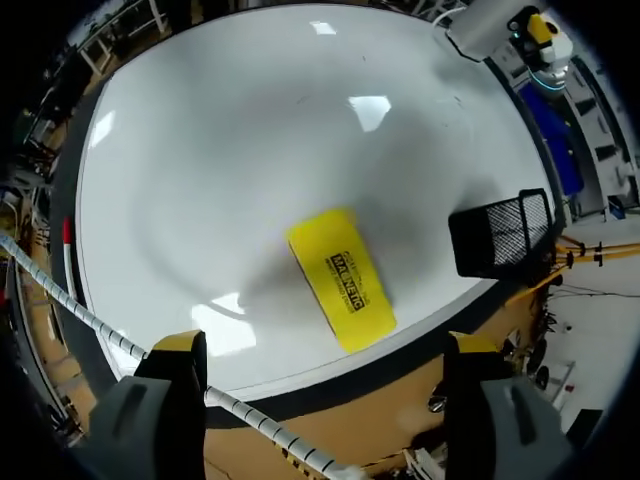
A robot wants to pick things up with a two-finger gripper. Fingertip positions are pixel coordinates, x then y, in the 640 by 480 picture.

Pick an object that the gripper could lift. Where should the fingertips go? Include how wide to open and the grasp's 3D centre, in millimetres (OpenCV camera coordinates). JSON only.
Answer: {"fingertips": [[302, 300], [377, 262]], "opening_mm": 71, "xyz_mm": [13, 30, 172]}

